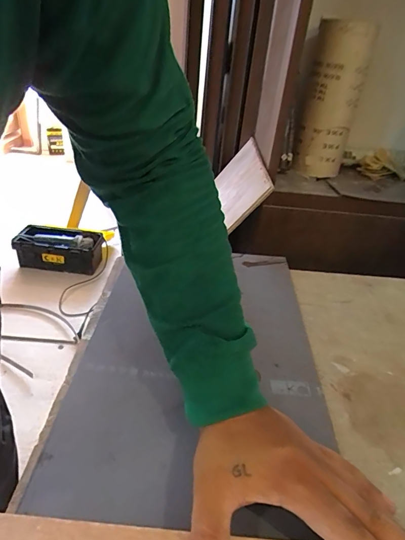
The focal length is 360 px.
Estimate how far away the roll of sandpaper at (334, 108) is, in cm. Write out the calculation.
Opposite edges: (349, 20), (318, 178)
Physical span ~ 34.8 cm
Span in the image = sqrt((349 - 318)**2 + (178 - 20)**2) = 161 px
Depth = focal length * physical span / span in the image = 360 * 34.8 / 161 = 77.8 cm
